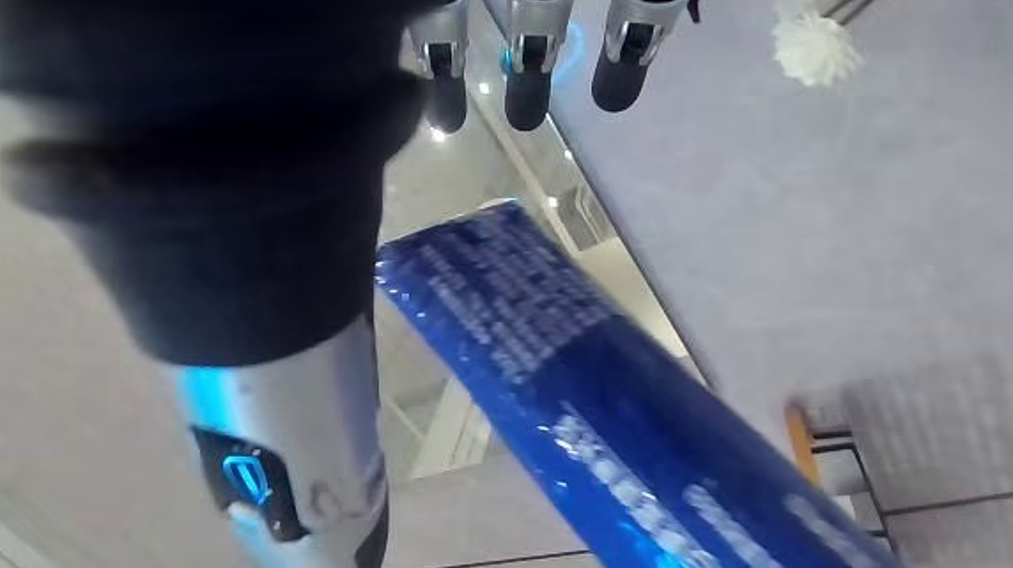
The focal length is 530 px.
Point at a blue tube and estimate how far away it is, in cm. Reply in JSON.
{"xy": [741, 563], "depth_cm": 8.2}
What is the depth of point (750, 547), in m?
0.082
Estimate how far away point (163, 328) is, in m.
0.064
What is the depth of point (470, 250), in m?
0.127
